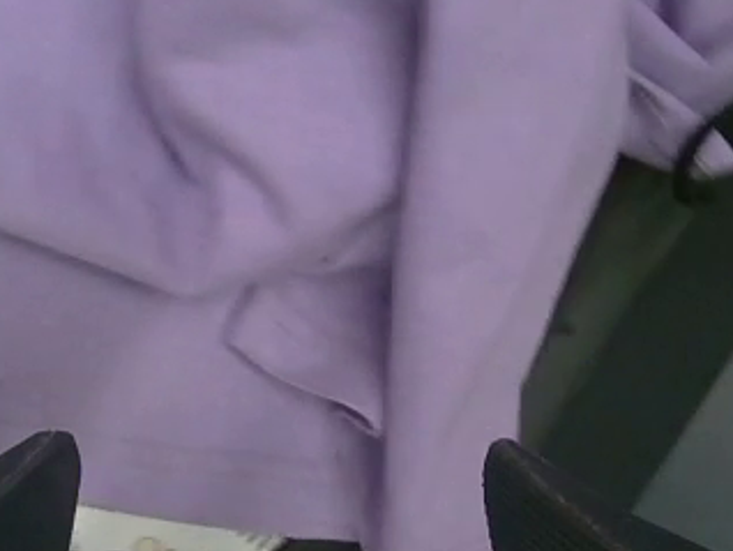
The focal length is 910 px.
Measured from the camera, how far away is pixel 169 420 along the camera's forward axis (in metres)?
0.252

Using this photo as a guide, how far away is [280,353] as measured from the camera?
264mm

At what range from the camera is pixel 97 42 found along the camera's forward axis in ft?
0.737

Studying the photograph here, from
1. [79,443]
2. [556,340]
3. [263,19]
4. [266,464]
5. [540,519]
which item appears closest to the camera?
[540,519]

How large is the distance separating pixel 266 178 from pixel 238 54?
30mm

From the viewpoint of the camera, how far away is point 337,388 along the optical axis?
26.7 centimetres

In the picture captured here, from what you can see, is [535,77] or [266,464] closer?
[535,77]

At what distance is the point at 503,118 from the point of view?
0.228 meters

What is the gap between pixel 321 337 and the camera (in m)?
0.268

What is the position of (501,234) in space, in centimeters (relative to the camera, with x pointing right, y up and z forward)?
(3.4, 1.0, 24.0)

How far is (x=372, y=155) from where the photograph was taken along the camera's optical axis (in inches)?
9.04

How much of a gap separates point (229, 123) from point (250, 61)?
0.051 feet

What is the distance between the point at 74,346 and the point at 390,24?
0.380 ft

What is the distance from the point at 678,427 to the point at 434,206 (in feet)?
0.556

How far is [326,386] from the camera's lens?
0.267 metres

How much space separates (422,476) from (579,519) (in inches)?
6.53

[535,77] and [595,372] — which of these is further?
[595,372]

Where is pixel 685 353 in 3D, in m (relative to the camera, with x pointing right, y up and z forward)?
(0.115, -0.029, 0.337)

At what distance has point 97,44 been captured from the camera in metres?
0.225

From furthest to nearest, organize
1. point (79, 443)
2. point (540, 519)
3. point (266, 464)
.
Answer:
point (266, 464), point (79, 443), point (540, 519)

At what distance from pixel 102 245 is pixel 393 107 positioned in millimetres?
82

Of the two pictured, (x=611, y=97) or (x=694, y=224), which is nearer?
(x=611, y=97)

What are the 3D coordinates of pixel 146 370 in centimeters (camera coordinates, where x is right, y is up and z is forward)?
(-6.1, -2.6, 24.6)
